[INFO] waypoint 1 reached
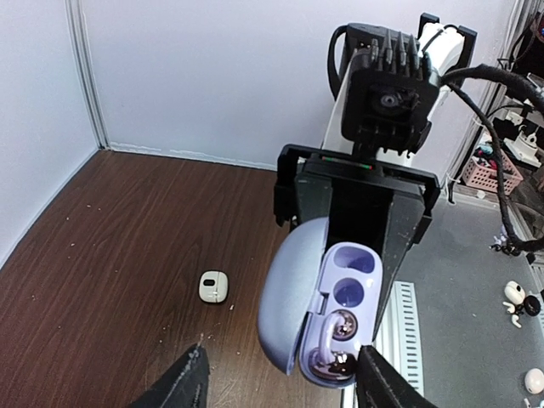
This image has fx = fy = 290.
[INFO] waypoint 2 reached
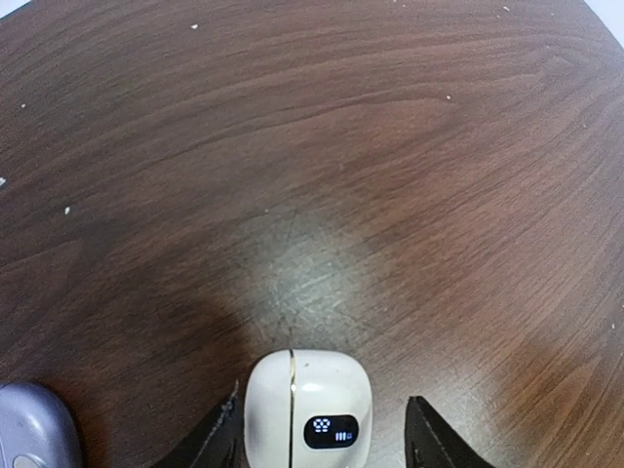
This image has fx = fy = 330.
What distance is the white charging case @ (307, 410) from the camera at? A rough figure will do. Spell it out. Ten centimetres
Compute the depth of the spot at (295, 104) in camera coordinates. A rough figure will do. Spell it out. Fifteen centimetres
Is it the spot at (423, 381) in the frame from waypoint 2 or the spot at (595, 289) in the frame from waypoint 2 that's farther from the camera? The spot at (595, 289) in the frame from waypoint 2
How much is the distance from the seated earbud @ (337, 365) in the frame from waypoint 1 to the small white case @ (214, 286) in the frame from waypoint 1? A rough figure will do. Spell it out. Thirty-six centimetres
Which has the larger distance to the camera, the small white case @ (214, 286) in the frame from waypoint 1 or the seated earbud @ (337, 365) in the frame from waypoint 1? The small white case
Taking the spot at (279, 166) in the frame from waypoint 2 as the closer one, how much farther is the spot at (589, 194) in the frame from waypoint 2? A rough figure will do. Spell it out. Four centimetres
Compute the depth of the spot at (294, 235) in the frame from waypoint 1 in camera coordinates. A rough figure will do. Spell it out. Eleven centimetres
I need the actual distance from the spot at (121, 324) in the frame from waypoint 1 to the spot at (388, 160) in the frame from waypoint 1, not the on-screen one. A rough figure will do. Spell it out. Forty-four centimetres
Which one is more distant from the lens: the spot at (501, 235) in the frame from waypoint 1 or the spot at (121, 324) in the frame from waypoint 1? The spot at (501, 235) in the frame from waypoint 1
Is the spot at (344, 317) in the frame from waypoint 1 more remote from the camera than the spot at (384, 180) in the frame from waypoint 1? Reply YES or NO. NO
